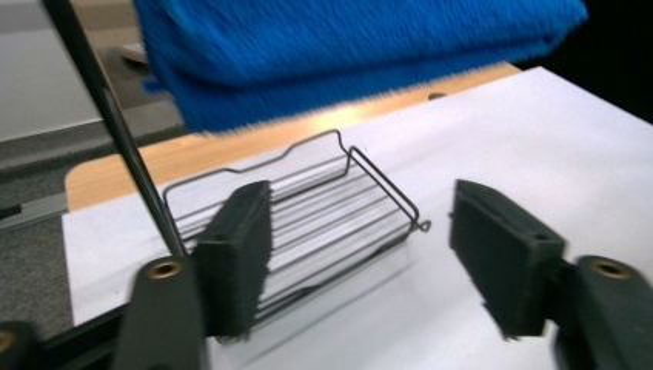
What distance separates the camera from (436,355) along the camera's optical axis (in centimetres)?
26.3

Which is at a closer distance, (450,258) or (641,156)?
(450,258)

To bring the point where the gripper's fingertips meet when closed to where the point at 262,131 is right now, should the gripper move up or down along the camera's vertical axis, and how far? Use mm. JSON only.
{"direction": "up", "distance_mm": 78}

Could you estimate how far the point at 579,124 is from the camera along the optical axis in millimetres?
523

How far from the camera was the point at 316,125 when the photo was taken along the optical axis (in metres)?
0.47

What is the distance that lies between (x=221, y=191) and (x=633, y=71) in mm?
1339

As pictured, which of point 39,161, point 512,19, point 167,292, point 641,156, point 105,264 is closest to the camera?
point 167,292

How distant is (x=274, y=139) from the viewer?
44.6cm

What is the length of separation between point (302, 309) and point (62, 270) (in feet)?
3.00

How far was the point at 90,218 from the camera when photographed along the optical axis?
0.32m

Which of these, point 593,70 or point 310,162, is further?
point 593,70

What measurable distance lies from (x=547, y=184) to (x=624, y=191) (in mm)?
99

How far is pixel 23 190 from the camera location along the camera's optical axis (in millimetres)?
1047

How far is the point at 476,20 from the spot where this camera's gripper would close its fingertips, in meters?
0.08

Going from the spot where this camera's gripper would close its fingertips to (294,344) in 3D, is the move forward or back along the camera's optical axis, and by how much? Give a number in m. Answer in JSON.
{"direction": "forward", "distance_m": 0.147}

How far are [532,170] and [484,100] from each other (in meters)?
0.16

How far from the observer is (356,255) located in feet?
1.05

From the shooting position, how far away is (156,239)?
309mm

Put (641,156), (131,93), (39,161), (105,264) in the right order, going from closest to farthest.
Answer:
(105,264), (641,156), (39,161), (131,93)

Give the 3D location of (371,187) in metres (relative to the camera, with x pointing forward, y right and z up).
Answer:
(0.386, 0.054, -0.003)

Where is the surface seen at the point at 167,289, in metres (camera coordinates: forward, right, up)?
(0.062, -0.030, -0.020)

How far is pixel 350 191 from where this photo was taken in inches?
14.88

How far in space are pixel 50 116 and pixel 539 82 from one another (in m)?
1.41

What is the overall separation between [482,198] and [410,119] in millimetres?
424

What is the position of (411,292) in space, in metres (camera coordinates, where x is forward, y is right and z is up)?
(0.299, 0.078, -0.097)

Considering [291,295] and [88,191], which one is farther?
[88,191]

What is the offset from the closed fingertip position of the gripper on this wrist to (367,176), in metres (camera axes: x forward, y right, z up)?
(0.285, 0.040, 0.016)
